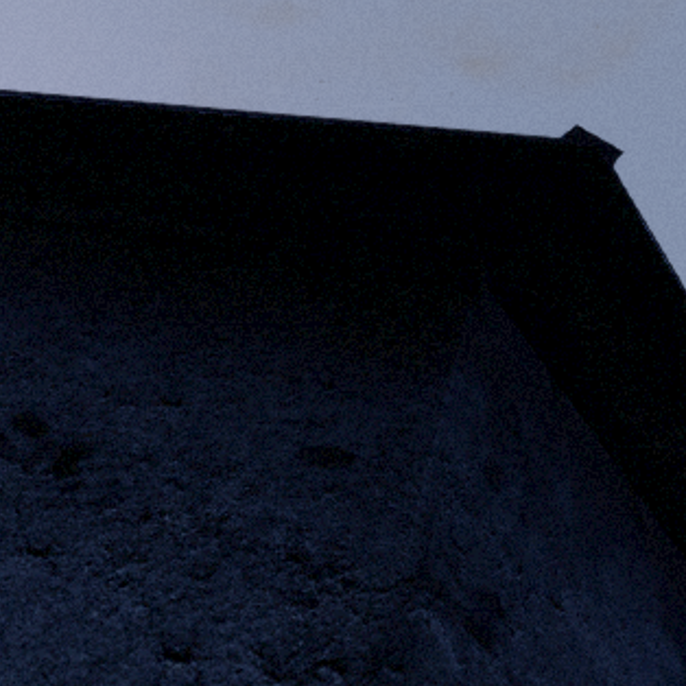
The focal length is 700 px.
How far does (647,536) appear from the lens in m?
3.63

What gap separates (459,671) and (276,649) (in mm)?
597

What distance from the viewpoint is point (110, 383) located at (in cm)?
259

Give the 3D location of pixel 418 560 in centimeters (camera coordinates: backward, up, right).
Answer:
(-209, -66, 22)

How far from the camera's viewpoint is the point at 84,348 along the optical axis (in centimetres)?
274

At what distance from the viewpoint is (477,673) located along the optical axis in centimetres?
211

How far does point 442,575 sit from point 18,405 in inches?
64.3

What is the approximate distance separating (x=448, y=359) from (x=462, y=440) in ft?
1.09

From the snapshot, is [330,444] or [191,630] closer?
[191,630]

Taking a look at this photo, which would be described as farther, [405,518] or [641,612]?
[641,612]

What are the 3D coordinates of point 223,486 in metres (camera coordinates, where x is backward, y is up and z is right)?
(-2.23, -0.48, -0.40)

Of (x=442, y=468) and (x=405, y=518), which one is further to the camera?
(x=442, y=468)

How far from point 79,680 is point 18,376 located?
4.30ft

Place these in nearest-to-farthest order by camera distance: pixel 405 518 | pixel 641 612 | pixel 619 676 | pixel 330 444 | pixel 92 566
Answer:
1. pixel 92 566
2. pixel 405 518
3. pixel 330 444
4. pixel 619 676
5. pixel 641 612

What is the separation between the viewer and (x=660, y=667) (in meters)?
3.19

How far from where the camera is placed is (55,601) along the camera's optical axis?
1881 millimetres

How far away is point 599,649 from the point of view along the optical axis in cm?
279

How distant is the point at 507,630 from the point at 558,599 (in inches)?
16.9

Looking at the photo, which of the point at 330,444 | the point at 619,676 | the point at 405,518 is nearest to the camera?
the point at 405,518

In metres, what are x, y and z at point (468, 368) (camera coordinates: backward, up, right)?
(-2.78, -0.11, 0.47)

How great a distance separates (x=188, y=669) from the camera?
5.75 feet

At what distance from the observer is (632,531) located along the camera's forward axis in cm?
349

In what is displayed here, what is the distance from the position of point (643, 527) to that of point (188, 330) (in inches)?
96.9
